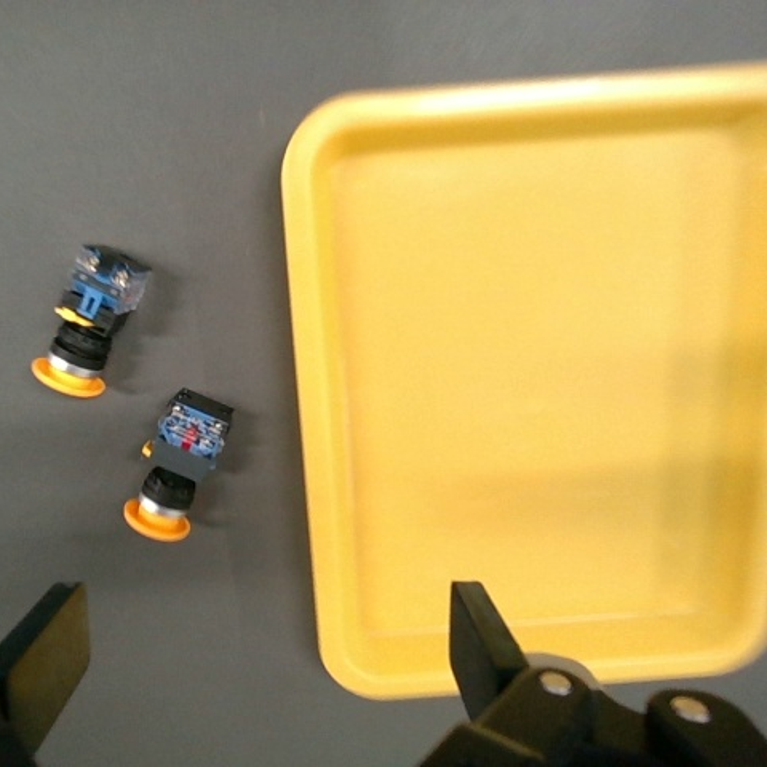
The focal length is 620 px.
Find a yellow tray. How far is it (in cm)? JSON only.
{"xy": [545, 275], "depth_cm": 33.7}
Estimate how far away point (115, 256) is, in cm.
32.0
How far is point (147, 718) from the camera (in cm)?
41.1
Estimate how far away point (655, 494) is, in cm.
36.8
